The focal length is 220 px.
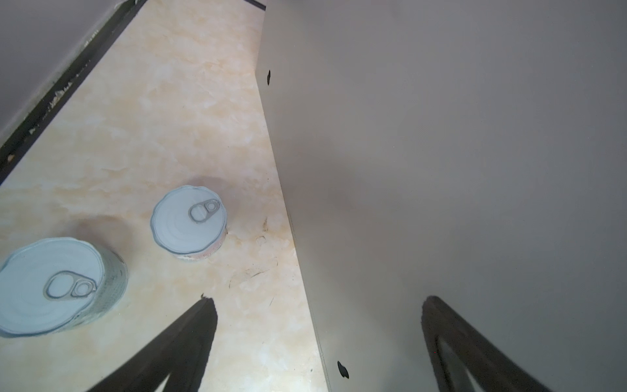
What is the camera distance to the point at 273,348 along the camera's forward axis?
28.0cm

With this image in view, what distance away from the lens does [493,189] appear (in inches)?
3.65

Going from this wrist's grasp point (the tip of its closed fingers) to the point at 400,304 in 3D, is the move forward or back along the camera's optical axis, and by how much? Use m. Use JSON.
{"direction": "forward", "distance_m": 0.056}

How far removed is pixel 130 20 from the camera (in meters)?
0.370

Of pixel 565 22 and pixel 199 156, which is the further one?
pixel 199 156

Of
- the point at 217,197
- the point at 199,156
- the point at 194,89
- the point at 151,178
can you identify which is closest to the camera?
the point at 217,197

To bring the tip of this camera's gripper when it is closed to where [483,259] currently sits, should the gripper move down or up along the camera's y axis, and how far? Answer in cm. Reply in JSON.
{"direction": "up", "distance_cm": 2.0}

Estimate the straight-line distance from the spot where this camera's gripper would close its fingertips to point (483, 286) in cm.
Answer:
7.8

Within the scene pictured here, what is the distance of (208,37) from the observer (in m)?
0.414

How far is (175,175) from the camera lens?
12.12 inches

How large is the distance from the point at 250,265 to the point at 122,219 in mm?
164

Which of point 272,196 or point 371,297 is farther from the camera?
point 272,196

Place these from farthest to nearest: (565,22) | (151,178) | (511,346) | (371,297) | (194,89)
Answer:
1. (194,89)
2. (151,178)
3. (371,297)
4. (511,346)
5. (565,22)

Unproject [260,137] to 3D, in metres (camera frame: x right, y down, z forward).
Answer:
(-0.099, -0.079, 0.379)

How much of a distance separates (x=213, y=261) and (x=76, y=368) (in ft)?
0.471

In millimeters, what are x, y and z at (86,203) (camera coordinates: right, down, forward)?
(-276, 19, 261)

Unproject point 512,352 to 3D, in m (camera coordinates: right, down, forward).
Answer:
(0.083, 0.066, 0.092)

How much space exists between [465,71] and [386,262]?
117 mm

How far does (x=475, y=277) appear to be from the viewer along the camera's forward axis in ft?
0.338

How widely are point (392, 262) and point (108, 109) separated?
406mm

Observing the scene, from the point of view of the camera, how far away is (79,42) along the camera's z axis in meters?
0.365

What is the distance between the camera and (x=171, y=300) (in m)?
0.259

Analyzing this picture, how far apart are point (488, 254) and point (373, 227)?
0.249 ft

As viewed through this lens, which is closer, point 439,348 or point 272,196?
point 439,348

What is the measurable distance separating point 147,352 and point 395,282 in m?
0.136

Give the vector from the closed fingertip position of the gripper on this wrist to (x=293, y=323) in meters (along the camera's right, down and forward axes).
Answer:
(-0.031, 0.124, 0.204)

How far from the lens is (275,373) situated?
27.2 centimetres
